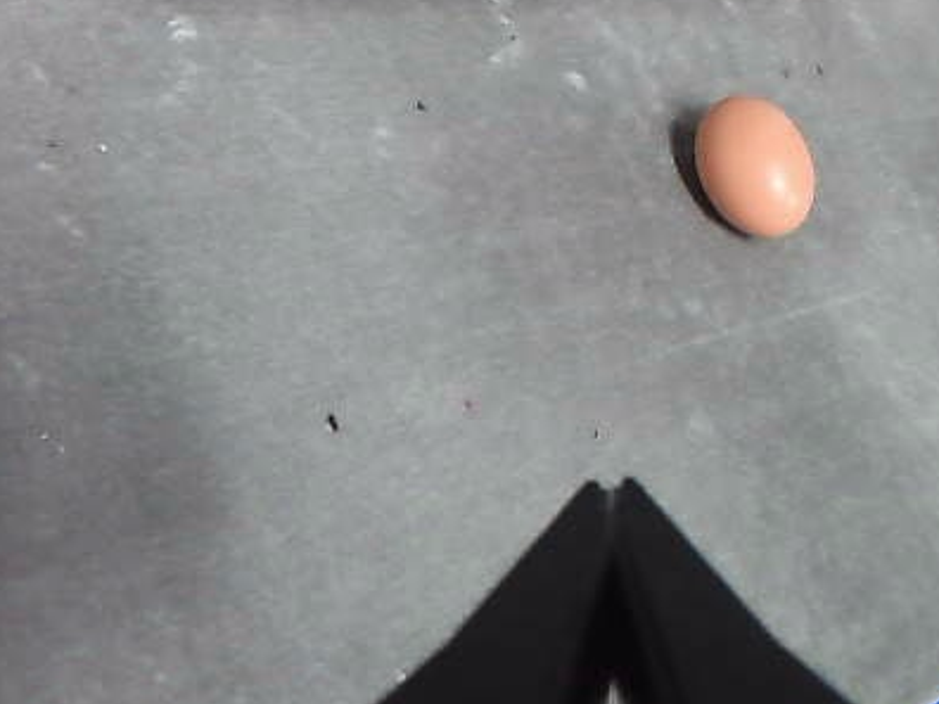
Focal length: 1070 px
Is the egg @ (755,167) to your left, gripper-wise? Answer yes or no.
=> no
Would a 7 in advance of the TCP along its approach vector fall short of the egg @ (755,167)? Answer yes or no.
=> yes
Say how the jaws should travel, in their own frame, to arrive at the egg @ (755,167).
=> 2.1 in to the right; 1.8 in down; 11.7 in forward
